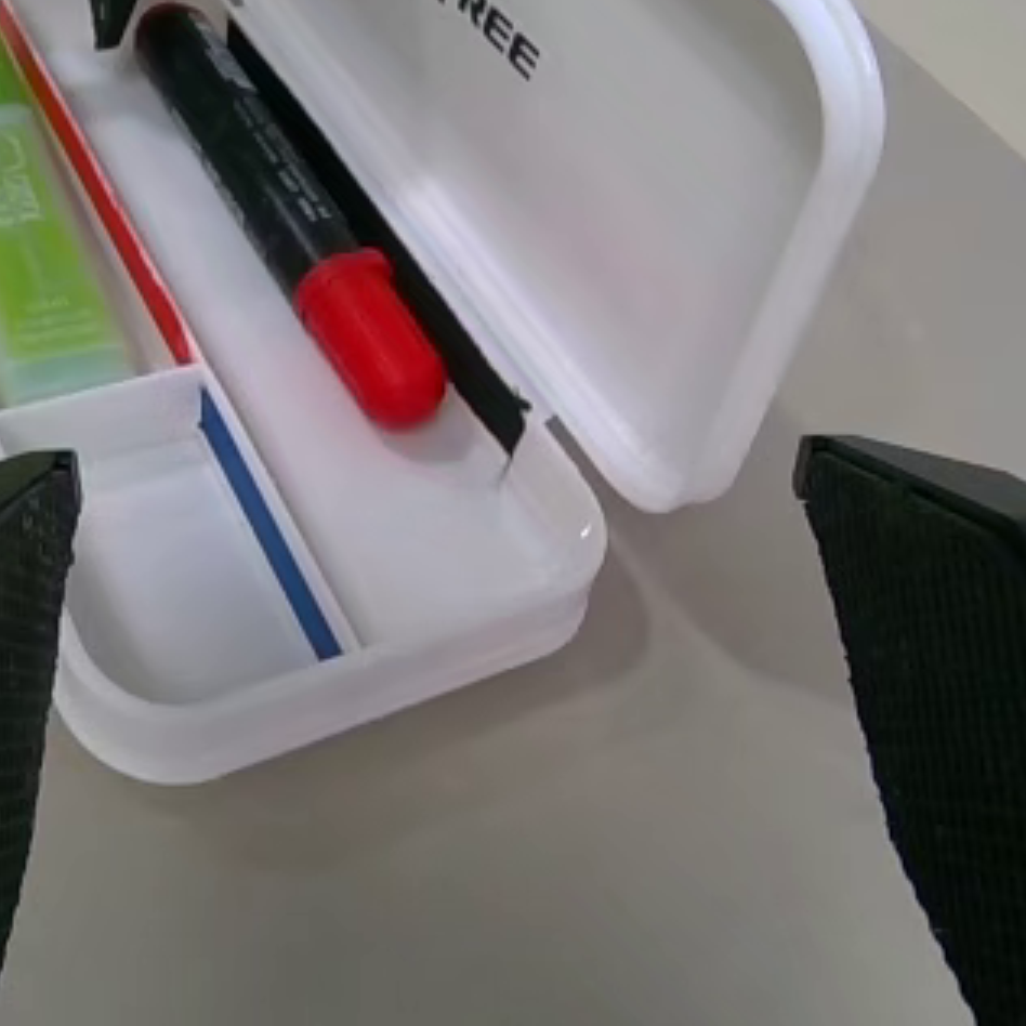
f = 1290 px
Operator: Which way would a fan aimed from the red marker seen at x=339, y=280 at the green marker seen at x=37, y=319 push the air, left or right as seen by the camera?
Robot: left
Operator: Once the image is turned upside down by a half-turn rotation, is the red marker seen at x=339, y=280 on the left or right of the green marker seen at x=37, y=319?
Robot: left
